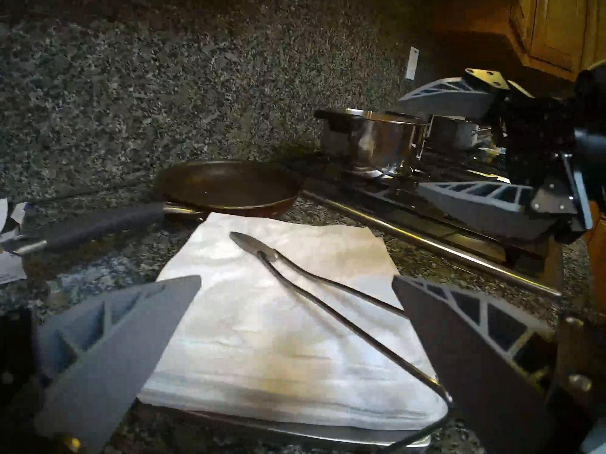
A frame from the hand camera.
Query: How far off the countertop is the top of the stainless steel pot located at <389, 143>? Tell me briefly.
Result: Its top is 13.8 centimeters up.
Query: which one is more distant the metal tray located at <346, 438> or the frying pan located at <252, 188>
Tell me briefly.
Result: My answer is the frying pan.
